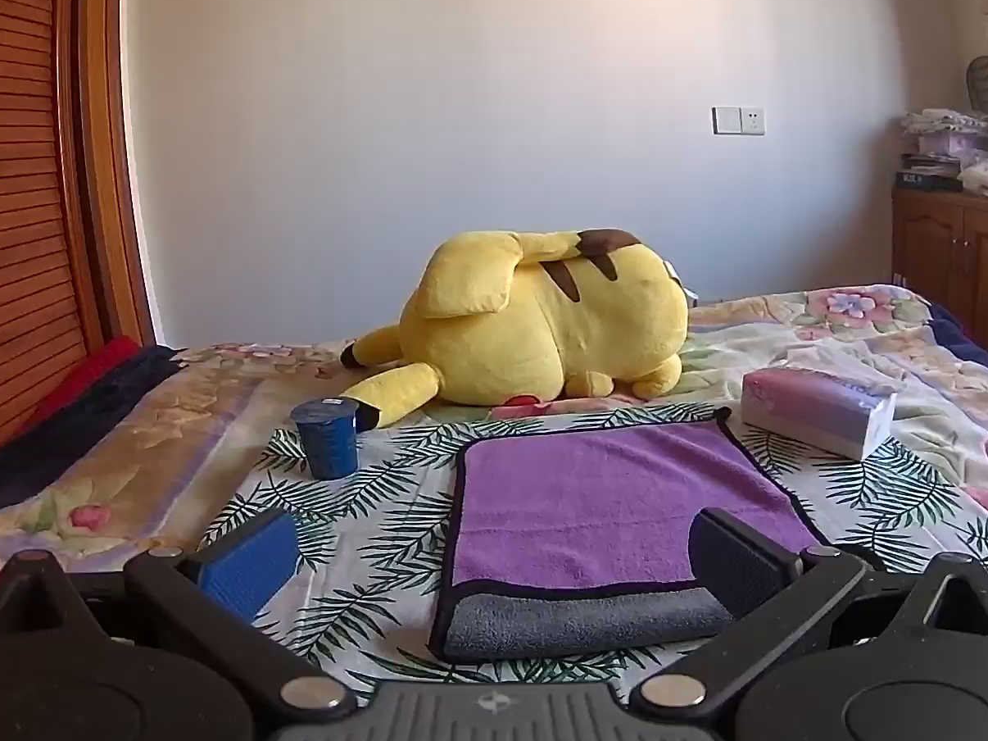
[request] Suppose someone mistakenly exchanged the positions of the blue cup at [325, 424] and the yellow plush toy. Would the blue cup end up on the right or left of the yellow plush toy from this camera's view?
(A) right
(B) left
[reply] (A)
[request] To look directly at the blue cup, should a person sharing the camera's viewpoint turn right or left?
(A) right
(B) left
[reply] (B)
